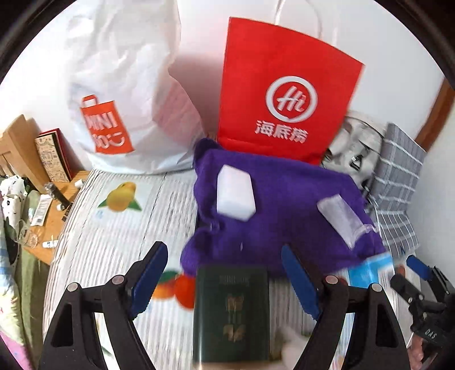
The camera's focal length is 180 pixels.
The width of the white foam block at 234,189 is 5.6 centimetres.
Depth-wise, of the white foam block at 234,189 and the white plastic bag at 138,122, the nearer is the white plastic bag.
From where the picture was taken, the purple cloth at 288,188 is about 32.7 centimetres away.
